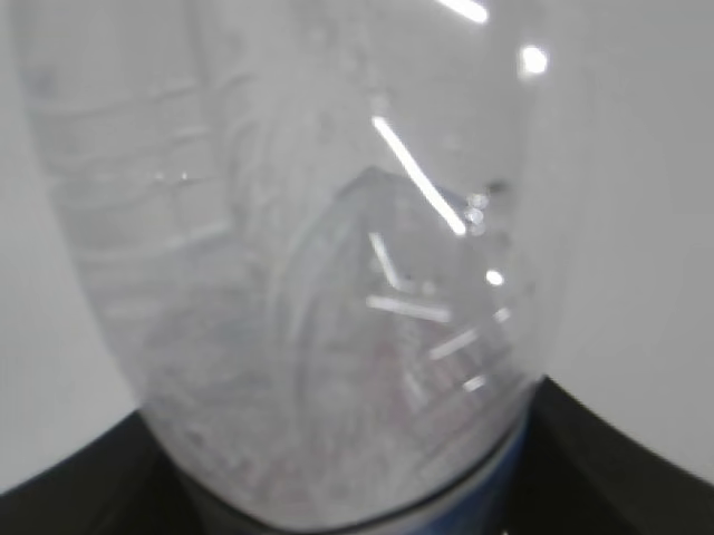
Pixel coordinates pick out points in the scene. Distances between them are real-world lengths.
Prompt: Compute the norm of the vector from pixel (534,422) to pixel (568,439).
Response: 0.8 cm

Prompt: Pixel (568,439) nearer to the lens than pixel (13,285)?
1. No
2. Yes
Response: 2

Prompt: How far are pixel (13,285) and pixel (47,282) from each other?
1. 2.4 cm
2. 0.6 cm
3. 1.2 cm
Response: 1

Prompt: At what distance from the camera does pixel (47,282) appear?
1. 32.6 cm
2. 19.9 cm
Response: 1

Prompt: Along the viewing direction, how far away is pixel (678,230)?
1. 24.8 cm
2. 55.4 cm
3. 82.7 cm
4. 37.0 cm
Response: 4

Prompt: Looking at this photo, what's the depth of pixel (611,100)?
1. 11.3 cm
2. 6.2 cm
3. 37.4 cm
4. 20.6 cm
Response: 3

Prompt: Please compute the straight-line distance between pixel (627,480) and pixel (678,230).
1. 16.3 cm
2. 35.4 cm
Response: 2

